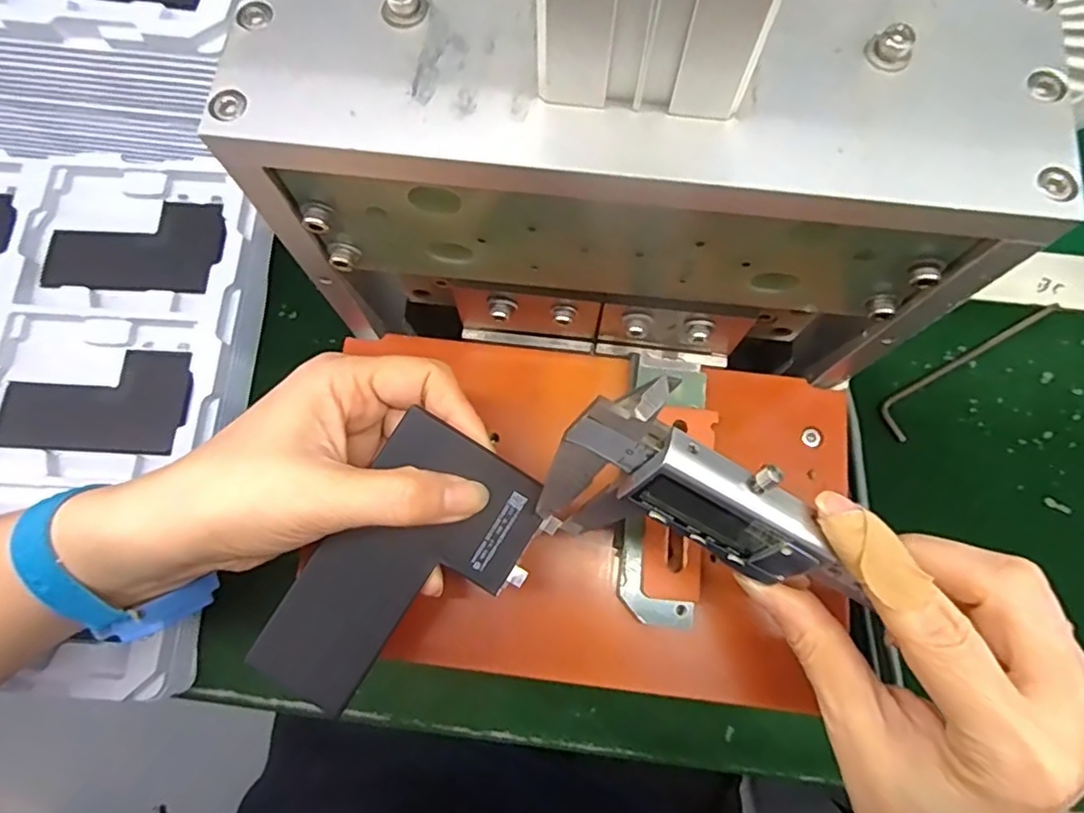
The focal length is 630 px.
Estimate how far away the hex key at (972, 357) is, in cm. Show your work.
Endpoints: (896, 441), (1055, 303)
Actual span: about 13.5 cm
Span in pixels = sqrt((1055 - 896)^2 + (441 - 303)^2) = 211 px
Depth = focal length * actual span / span in pixels = 630 * 13.5 / 211 = 40.3 cm
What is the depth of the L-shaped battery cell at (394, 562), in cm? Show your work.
Endpoints: (489, 449), (316, 706)
Actual span: about 11.0 cm
Span in pixels = sqrt((489 - 316)^2 + (706 - 449)^2) = 310 px
Depth = focal length * actual span / span in pixels = 630 * 11.0 / 310 = 22.4 cm
